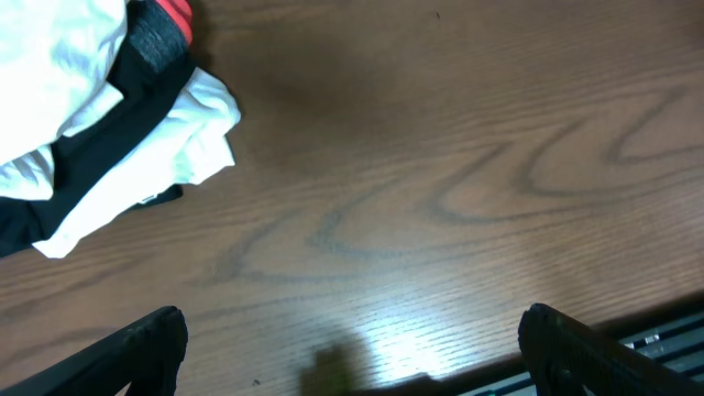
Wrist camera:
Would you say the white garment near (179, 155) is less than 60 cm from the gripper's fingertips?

Yes.

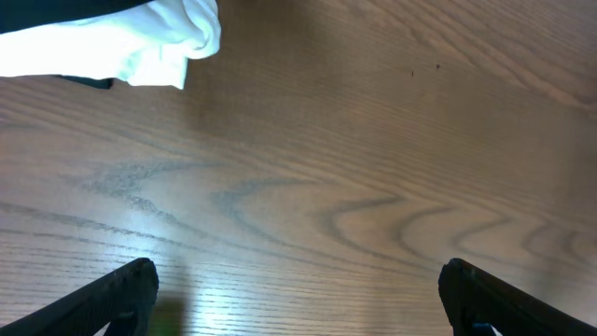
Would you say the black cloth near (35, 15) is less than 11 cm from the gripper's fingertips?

No.

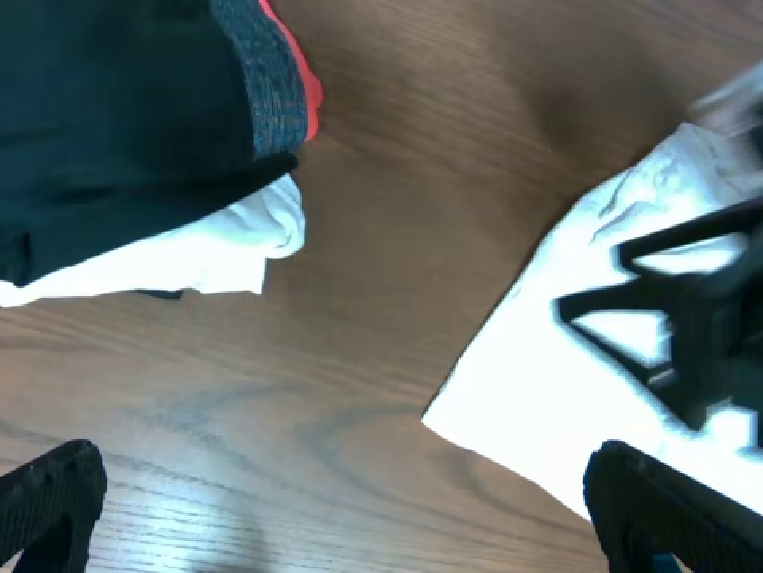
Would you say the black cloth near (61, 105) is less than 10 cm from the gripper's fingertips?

No.

